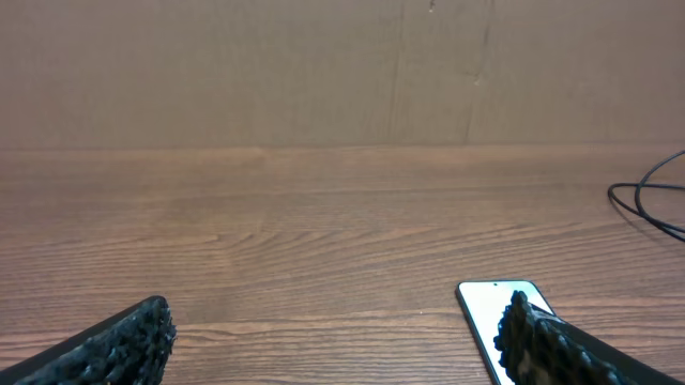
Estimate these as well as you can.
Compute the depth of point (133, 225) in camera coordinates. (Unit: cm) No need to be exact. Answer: 40 centimetres
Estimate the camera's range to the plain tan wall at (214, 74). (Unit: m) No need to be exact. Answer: 0.54 metres
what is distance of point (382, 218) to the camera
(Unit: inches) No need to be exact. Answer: 17 inches
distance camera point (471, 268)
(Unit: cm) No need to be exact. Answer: 35 centimetres
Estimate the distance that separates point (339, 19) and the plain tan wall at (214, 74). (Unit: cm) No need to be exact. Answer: 21 centimetres
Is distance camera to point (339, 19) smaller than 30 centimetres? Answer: no
